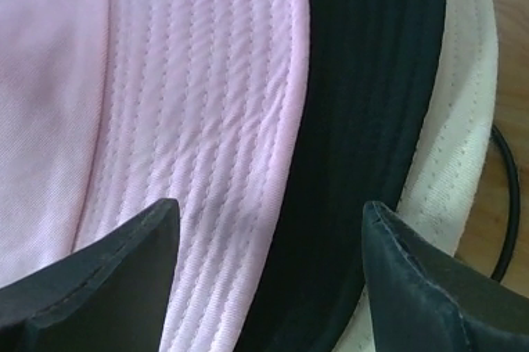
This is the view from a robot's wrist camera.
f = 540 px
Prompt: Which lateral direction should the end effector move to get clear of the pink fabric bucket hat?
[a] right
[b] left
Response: a

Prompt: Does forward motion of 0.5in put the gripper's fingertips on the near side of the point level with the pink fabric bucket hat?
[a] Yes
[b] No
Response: a

